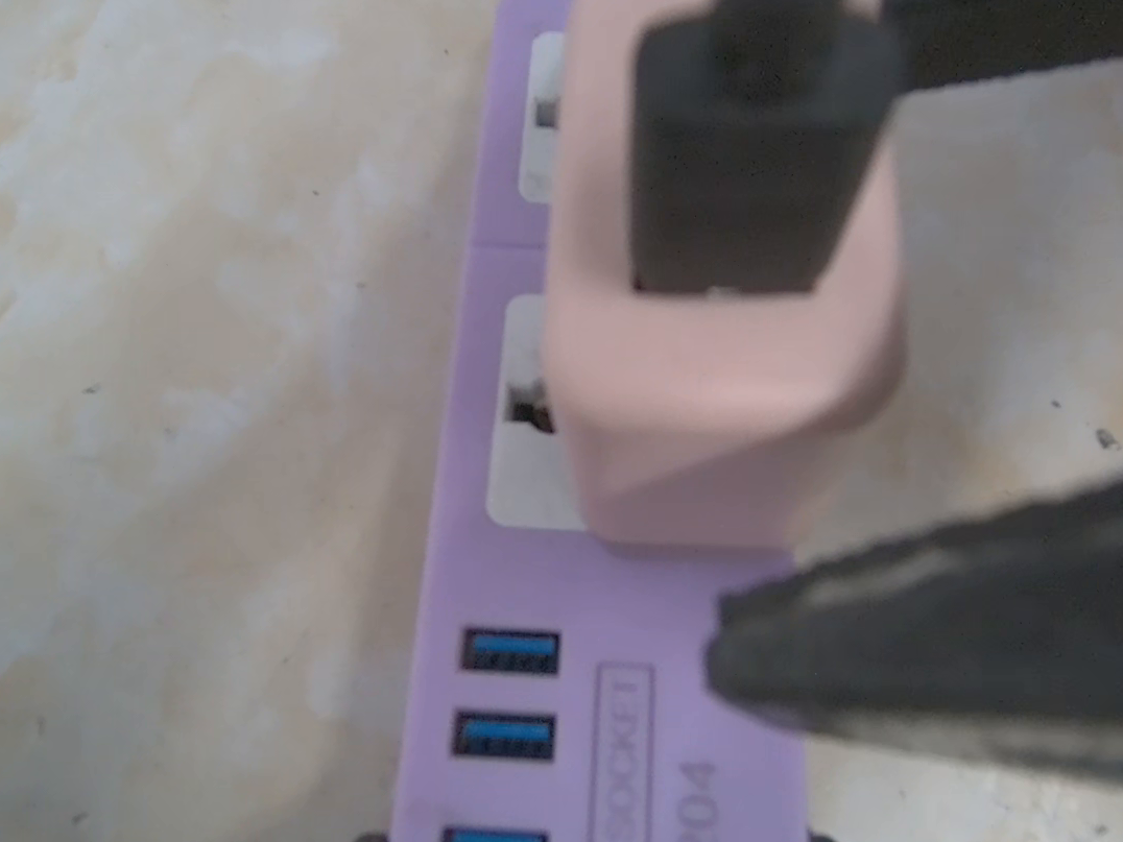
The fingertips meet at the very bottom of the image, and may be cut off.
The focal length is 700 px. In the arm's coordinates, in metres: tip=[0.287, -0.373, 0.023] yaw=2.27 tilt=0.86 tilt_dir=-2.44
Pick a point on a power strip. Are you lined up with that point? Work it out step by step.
Power strip: at (629, 770)
Spot straight below the gripper: (558, 829)
Gap right in the picture ≈ 0.007 m
Gap up in the picture ≈ 0.007 m
Picture right, in the arm's axes = (cos(yaw), sin(yaw)) = (cos(2.27), sin(2.27)) = (-0.644, 0.765)
Picture up, in the arm's axes = (-sin(yaw), cos(yaw)) = (-0.765, -0.644)
Move = gap right · picture right + gap up · picture up = 0.007 · (-0.644, 0.765) + 0.007 · (-0.765, -0.644) = (-0.010, 0.001) m
New position = tip + move = (0.287, -0.373) + (-0.010, 0.001) = (0.277, -0.372) m
Length of the move = √((-0.010)² + 0.001²) = 0.010 m
Lined up (within 0.02 m)? 0.010 < 0.02, so yes
